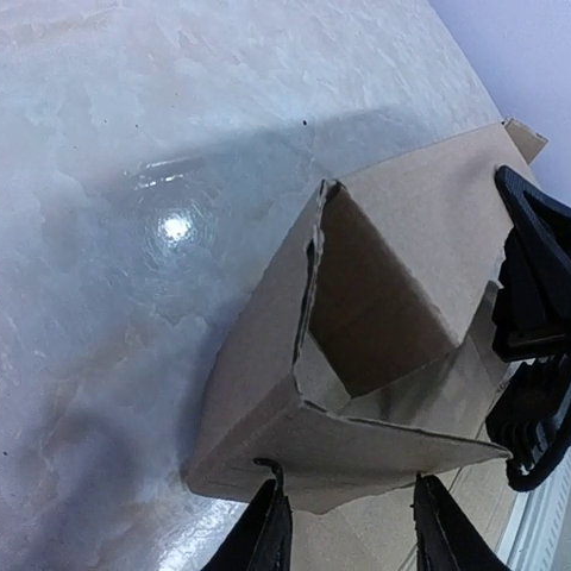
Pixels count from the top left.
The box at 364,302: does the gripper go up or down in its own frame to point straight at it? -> up
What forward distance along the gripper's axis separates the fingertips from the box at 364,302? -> 0.038 metres
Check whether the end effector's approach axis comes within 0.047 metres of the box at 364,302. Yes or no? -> yes
